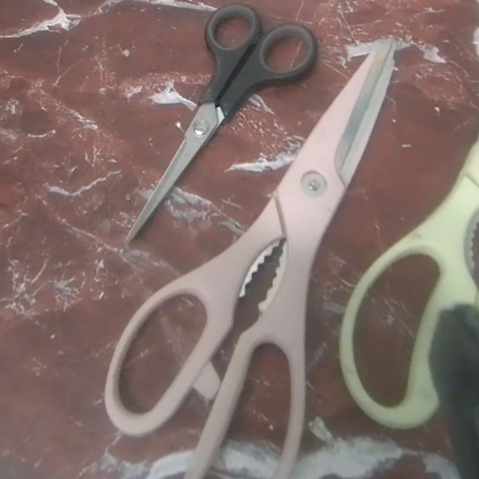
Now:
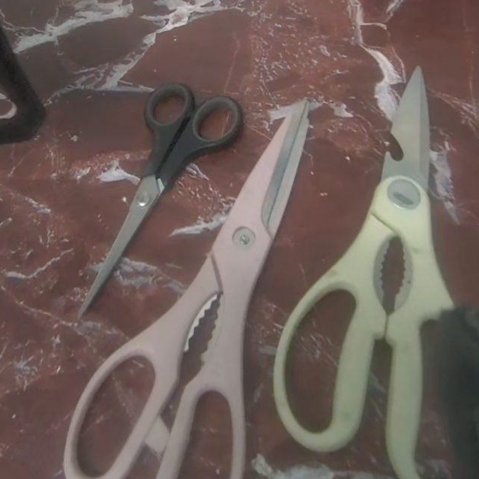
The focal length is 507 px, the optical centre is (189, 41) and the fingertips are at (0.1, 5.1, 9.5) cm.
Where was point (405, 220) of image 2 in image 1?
out of view
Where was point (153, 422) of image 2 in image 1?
[203, 366]
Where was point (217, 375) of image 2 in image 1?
[277, 327]
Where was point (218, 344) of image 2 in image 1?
[280, 295]
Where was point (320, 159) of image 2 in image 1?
[404, 106]
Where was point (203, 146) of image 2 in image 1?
[270, 77]
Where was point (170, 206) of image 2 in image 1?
[230, 138]
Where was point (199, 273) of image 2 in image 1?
[260, 215]
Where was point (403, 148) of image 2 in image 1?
out of view
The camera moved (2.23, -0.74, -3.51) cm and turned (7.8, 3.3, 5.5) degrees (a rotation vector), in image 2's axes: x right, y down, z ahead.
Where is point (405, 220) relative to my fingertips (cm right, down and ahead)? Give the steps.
Same point in image 1: out of view, so can't triangulate
Estimated depth ~ 24.8 cm
Right of the camera ~ 10.6 cm
Down from the camera ~ 8.2 cm
From the fingertips = (right, down, depth) - fingertips = (10.6, 8.2, 24.8) - (0.1, 5.1, 9.5) = (10.5, 3.1, 15.3) cm
Is that point where the fingertips would close? no
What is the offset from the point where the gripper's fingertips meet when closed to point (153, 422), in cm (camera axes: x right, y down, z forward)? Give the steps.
Same point in image 1: (203, 366)
Lens distortion: small
With the camera's turn undone = (203, 366) rotated by (-7.8, -3.3, -5.5) degrees = (212, 471)
Disparity in x = 212 - 153 = 59 px
Pixels from centre = 212 - 189 = 23 px
Depth = (focal length * move right - pixels from centre * move ahead) / disparity = (507 * 2.23 - 23 * (-3.51)) / 59 = (1130.61 - (-80.73)) / 59 = 1211.34 / 59 = 20.5 cm
Right of the camera ~ -1.4 cm
Down from the camera ~ 14.4 cm
From the fingertips = (right, down, depth) - fingertips = (-1.4, 14.4, 20.5) - (0.1, 5.1, 9.5) = (-1.5, 9.3, 11.0) cm
Is that point where the fingertips would close? no
